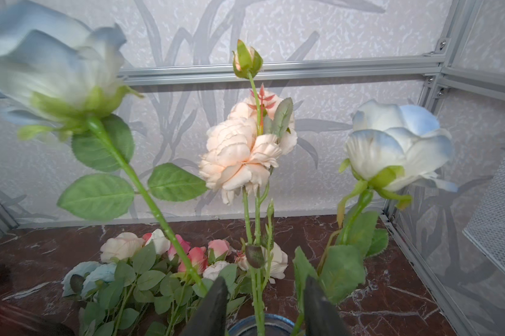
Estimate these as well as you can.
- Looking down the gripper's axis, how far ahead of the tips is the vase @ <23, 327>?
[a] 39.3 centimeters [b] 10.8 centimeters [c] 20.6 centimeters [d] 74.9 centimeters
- b
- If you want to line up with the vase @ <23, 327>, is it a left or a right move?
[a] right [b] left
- b
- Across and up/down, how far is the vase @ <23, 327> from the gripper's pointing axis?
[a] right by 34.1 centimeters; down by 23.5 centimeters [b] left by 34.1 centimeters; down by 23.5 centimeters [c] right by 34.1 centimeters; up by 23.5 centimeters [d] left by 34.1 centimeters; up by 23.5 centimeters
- b
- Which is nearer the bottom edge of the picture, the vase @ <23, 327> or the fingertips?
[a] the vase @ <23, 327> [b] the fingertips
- a
